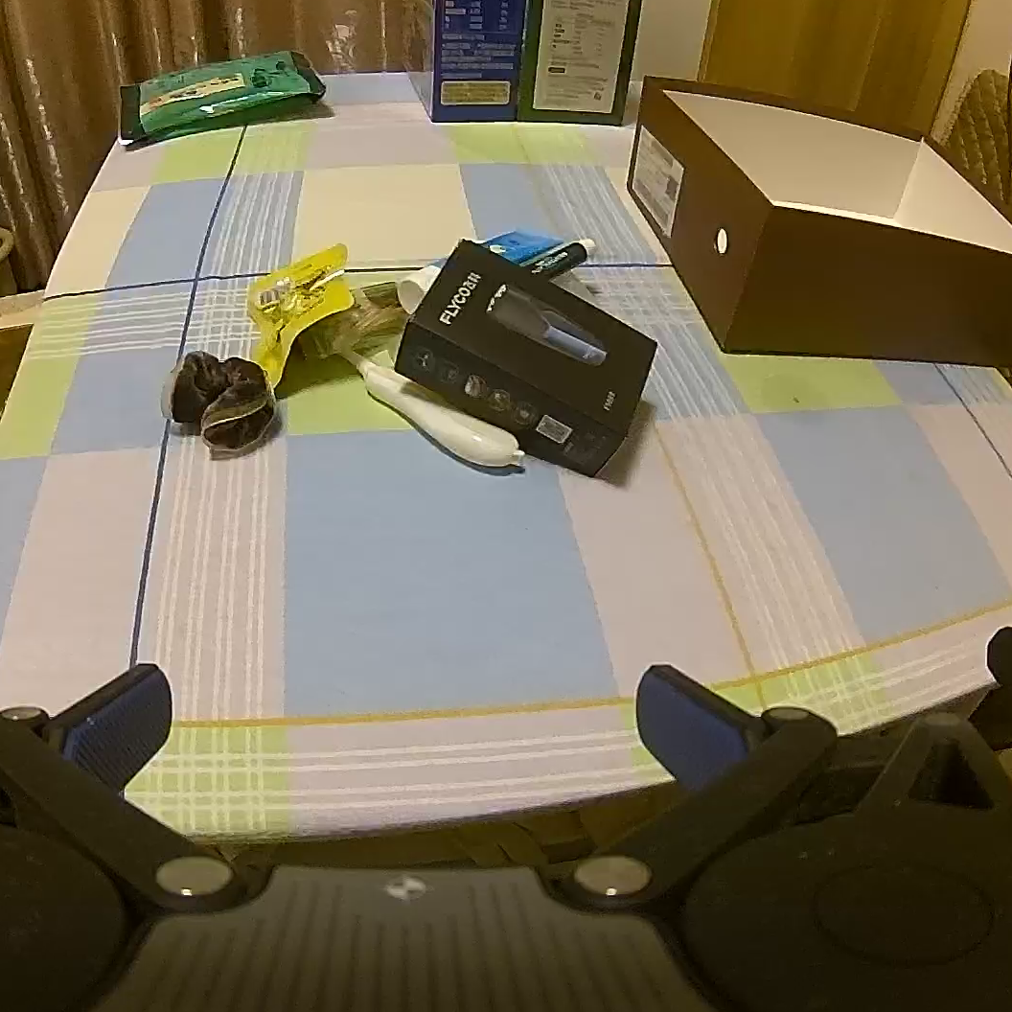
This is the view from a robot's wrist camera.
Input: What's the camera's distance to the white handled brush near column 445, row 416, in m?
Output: Somewhere near 0.384m.
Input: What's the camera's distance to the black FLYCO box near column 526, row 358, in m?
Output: Somewhere near 0.352m.
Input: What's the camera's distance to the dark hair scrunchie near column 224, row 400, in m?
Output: Somewhere near 0.367m.
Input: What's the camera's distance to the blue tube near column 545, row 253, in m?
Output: Somewhere near 0.470m.
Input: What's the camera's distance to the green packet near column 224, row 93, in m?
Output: Somewhere near 0.642m.
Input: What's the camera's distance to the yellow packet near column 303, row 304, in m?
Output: Somewhere near 0.418m.
